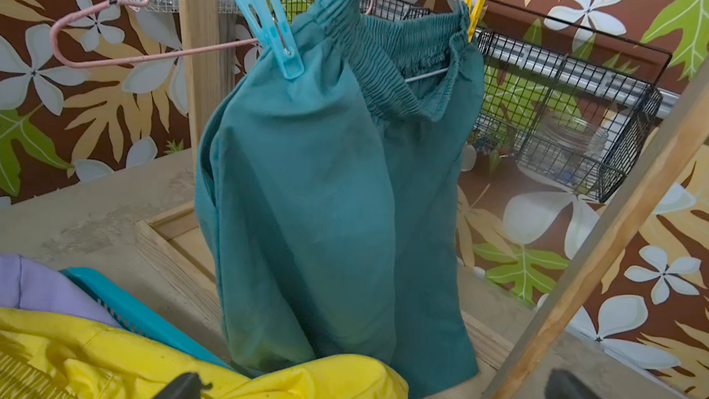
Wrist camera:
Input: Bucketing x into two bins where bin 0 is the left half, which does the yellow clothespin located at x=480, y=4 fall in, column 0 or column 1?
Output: Column 1.
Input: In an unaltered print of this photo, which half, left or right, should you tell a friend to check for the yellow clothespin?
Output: Right.
